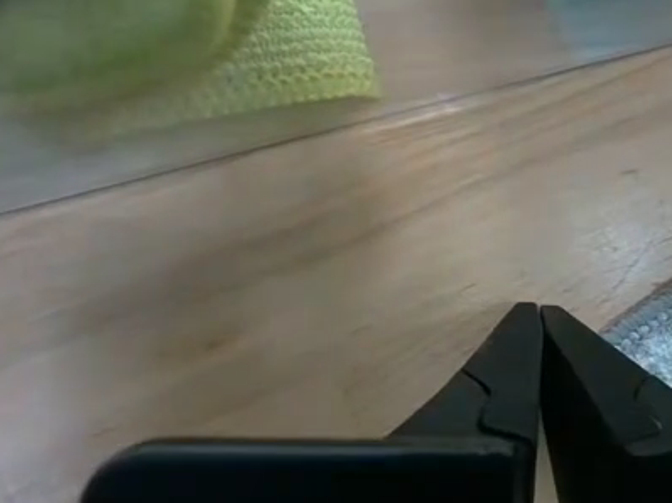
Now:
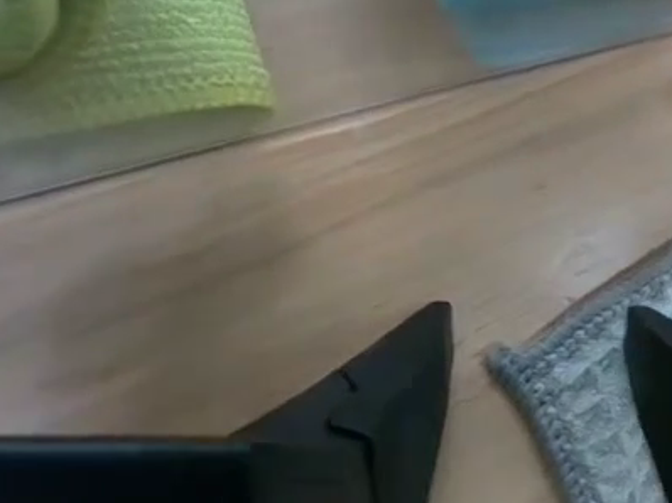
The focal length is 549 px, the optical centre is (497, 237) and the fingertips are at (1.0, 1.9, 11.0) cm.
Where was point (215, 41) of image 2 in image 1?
[327, 31]
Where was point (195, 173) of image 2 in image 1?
[297, 156]
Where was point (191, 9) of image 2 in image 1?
out of view
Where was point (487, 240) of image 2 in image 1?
[574, 224]
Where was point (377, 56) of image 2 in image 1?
[471, 44]
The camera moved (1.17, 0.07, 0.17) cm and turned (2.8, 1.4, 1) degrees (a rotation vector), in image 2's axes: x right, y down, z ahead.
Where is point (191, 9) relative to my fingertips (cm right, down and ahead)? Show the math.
In image 1: out of view, so can't triangulate
Depth by eye ≈ 9.4 cm
Right of the camera = (x - centre x) · depth / focal length = (191 - 497) · 9.4 / 549 = -5.2 cm
Down from the camera = (y - centre y) · depth / focal length = (9 - 237) · 9.4 / 549 = -3.9 cm
Offset = (right, down, depth) - fingertips = (-5.2, -3.9, 9.4) - (1.0, 1.9, 11.0) = (-6.2, -5.8, -1.6) cm
Is that point where the fingertips would close? no
